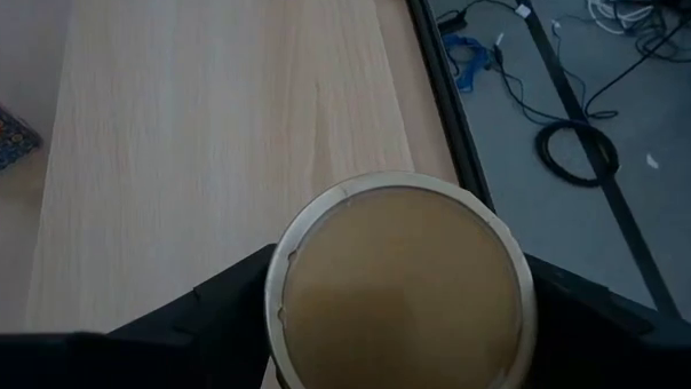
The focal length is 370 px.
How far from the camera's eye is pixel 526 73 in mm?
1500

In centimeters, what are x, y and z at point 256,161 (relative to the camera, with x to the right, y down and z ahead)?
(-5.0, -1.8, 21.2)

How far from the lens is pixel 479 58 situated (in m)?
1.479

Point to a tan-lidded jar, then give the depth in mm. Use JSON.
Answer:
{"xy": [397, 290], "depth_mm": 83}

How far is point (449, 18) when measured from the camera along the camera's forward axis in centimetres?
152.5

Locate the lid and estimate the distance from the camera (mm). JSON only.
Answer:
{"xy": [275, 334], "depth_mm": 78}

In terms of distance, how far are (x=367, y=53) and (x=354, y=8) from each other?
1.61 inches

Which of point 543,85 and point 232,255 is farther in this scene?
point 543,85

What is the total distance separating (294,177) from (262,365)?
132mm

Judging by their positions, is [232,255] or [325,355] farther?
[232,255]

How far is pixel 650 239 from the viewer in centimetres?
128.6

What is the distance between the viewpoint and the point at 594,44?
161.3 centimetres

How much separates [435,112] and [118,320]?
35.6 cm

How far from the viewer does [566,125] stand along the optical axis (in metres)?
1.426

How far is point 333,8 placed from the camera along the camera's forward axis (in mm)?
263

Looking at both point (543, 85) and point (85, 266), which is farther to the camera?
point (543, 85)

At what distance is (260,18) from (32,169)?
26.5 cm

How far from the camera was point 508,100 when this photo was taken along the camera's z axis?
1.439 metres

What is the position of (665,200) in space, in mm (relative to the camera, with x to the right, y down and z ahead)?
(1191, 23, 1352)
